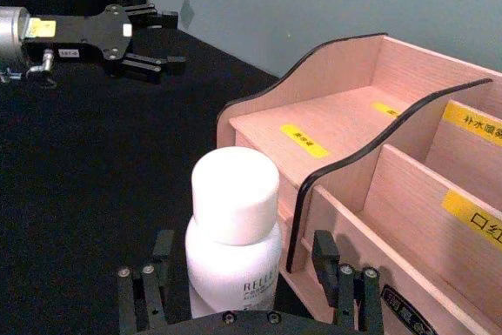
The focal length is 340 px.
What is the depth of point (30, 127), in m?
0.437
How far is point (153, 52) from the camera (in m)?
0.706
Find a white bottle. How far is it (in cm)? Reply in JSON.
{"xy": [233, 234], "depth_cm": 13.3}
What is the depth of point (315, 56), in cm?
31.3
